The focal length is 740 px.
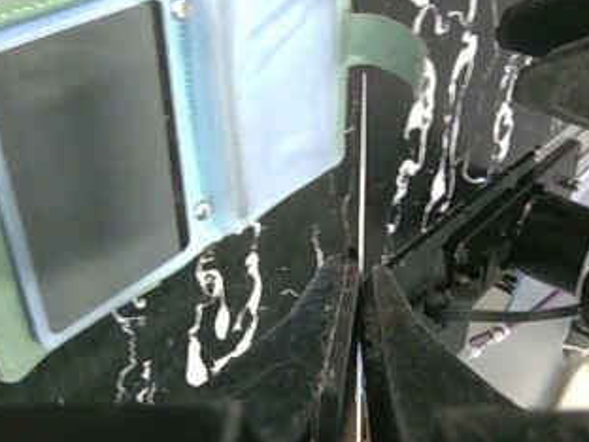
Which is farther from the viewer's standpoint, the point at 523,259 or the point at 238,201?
the point at 523,259

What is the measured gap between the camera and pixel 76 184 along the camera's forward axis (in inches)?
8.07

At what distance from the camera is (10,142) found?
184mm

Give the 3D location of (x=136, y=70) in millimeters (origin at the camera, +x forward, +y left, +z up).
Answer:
(205, 43, 41)

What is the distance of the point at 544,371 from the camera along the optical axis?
0.789 m

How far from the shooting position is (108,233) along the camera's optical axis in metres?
0.220

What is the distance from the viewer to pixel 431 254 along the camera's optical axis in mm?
438

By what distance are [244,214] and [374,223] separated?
116 millimetres

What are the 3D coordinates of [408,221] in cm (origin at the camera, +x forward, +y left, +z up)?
(39.3, -6.2, 0.0)

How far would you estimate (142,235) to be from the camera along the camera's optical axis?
231mm

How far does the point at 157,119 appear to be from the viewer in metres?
0.218

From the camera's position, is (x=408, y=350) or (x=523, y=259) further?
(x=523, y=259)

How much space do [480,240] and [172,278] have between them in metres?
0.262

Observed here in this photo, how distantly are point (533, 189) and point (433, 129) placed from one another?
162 mm

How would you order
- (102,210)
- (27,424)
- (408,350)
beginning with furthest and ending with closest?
1. (102,210)
2. (408,350)
3. (27,424)

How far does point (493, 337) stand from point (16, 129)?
469 millimetres

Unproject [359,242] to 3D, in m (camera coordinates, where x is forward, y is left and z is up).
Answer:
(0.358, -0.032, -0.010)

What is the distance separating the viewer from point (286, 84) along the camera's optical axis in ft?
0.831

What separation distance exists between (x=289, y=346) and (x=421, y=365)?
0.018 m

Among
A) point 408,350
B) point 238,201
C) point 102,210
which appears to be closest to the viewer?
point 408,350

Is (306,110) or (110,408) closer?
(110,408)

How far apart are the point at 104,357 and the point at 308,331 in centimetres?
16.4

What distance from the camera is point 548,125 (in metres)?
0.514
